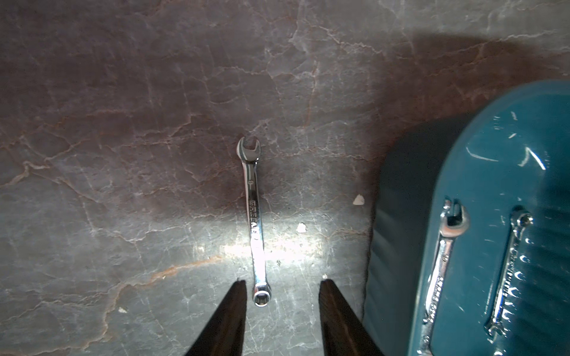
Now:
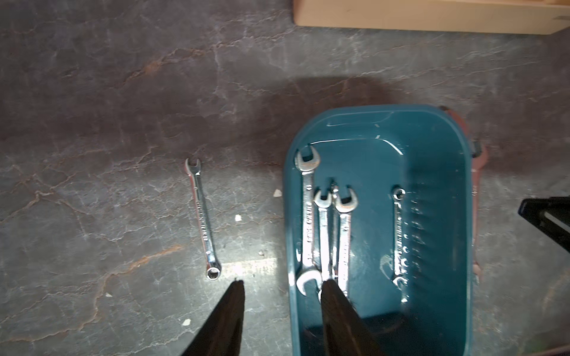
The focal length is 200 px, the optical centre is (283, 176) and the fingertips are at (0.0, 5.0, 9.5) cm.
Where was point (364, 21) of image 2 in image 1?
out of view
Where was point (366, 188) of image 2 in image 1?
[480, 207]
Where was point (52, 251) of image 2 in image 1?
[48, 247]
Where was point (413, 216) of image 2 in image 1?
[538, 252]
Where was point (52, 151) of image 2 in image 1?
[47, 104]
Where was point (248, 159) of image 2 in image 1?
[326, 148]
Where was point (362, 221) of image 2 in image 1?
[466, 250]
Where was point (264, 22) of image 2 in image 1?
out of view
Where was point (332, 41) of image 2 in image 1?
out of view
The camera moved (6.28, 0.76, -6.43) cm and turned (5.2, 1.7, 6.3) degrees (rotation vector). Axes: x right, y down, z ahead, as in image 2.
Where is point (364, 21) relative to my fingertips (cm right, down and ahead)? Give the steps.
Match in image 1: out of view, so can't triangulate
Depth by eye ~ 20.5 cm
Right of the camera ~ 8.3 cm
Down from the camera ~ -14.9 cm
From the fingertips = (right, down, depth) - fingertips = (8.3, -14.9, 20.5) - (0.0, 5.0, 9.5) = (8.3, -19.9, 11.0) cm
Between the fingers? no
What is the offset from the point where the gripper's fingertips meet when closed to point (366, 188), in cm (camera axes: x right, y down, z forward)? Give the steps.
Match in image 1: (480, 207)
Lens distortion: small
With the camera's turn undone = (480, 207) rotated by (-5.2, -1.7, -6.3) degrees = (474, 203)
Shift in x = 474 - 366 = 108 px
Pixels from centre = 474 - 283 = 191 px
Depth = (focal length * move right - pixels from centre * move ahead) / shift = (200 * 6.28 - 191 * (-6.43)) / 108 = (1256 - (-1228.13)) / 108 = 2484.13 / 108 = 23.0 cm
Right of the camera = (x - centre x) * depth / focal length = (366 - 283) * 23.0 / 200 = 9.5 cm
Down from the camera = (y - centre y) * depth / focal length = (188 - 176) * 23.0 / 200 = 1.4 cm
From the fingertips = (right, down, depth) - fingertips = (9.5, 1.4, 23.0) - (0.0, 5.0, 9.5) = (9.5, -3.6, 13.5) cm
Between the fingers? no
